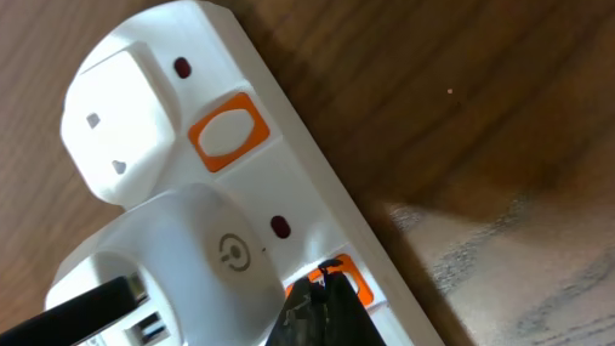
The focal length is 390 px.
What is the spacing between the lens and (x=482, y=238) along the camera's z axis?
0.112 meters

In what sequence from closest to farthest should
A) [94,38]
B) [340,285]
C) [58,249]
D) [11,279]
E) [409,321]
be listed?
[340,285] → [409,321] → [94,38] → [58,249] → [11,279]

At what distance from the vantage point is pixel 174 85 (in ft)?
0.385

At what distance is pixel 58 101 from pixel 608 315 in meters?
0.224

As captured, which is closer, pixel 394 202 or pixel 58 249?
pixel 394 202

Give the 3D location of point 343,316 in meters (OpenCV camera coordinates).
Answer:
(0.007, 0.027, 0.075)

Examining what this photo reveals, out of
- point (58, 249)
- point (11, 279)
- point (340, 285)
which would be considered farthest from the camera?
point (11, 279)

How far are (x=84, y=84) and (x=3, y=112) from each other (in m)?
0.113

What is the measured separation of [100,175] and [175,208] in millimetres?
57

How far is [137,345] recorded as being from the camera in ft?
0.317

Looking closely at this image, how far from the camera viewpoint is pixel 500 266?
0.112 meters

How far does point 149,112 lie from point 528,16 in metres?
0.107

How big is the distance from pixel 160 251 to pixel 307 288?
3.4 centimetres

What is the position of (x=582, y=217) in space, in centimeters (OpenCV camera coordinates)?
(7.1, 1.2, 10.1)

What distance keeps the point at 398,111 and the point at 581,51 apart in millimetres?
47

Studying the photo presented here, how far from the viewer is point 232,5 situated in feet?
0.438

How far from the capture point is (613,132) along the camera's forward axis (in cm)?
9.5

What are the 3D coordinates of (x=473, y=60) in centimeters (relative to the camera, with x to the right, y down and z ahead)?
(4.5, -3.0, 10.5)

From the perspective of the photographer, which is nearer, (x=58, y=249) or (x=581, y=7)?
(x=581, y=7)

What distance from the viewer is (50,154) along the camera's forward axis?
19.4cm

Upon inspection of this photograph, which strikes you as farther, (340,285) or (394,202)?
(394,202)

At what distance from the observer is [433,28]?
0.108m

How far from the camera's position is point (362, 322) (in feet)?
0.245
